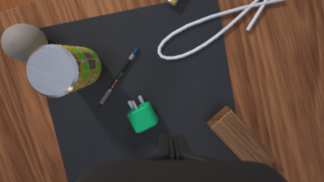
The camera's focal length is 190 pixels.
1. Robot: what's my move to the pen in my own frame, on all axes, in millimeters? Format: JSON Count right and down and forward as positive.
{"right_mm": -86, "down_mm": -8, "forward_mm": 228}
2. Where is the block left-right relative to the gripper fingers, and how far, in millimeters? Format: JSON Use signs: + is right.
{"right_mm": 138}
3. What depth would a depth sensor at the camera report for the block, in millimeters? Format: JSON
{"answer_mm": 350}
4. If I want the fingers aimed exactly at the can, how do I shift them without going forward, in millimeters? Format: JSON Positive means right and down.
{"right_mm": -142, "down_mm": -36}
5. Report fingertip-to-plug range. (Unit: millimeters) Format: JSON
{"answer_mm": 207}
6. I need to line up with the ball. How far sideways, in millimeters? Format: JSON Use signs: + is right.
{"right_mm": -226}
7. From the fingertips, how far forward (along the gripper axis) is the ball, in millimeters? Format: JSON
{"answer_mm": 177}
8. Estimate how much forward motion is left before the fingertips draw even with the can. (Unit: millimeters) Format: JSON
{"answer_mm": 127}
